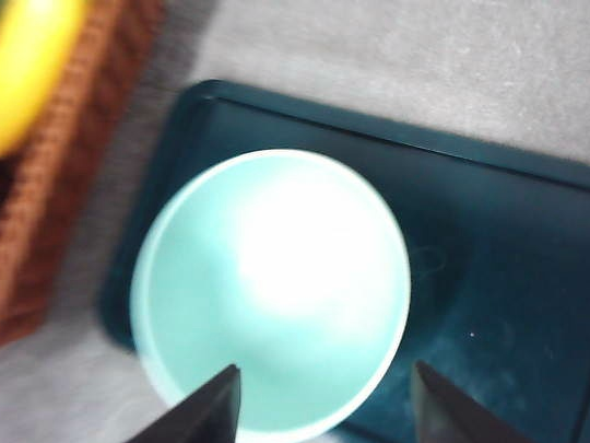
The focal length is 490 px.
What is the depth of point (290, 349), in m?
0.247
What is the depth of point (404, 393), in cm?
23.9
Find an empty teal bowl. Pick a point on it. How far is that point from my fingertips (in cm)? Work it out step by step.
Where the fingertips would meet: at (327, 379), depth ≈ 12.3 cm
Empty teal bowl: at (272, 289), depth ≈ 25.7 cm
Ahead = object depth - fingertip depth = 25.7 - 12.3 = 13.4 cm
Right of the fingertips ≈ -2.8 cm
Down from the fingertips ≈ -1.5 cm
Straight-line distance = √(ahead² + right² + down²) = √(13.4² + (-2.8)² + (-1.5)²) = 13.8 cm
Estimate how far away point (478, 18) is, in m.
0.259
